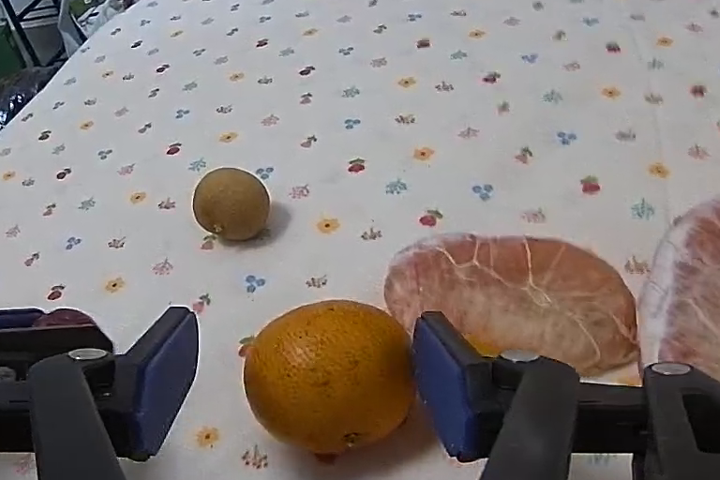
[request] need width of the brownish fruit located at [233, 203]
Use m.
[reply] 0.027 m
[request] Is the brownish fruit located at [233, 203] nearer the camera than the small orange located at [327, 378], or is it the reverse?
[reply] the small orange
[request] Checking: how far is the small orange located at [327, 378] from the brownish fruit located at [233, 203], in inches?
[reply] 3.8 in
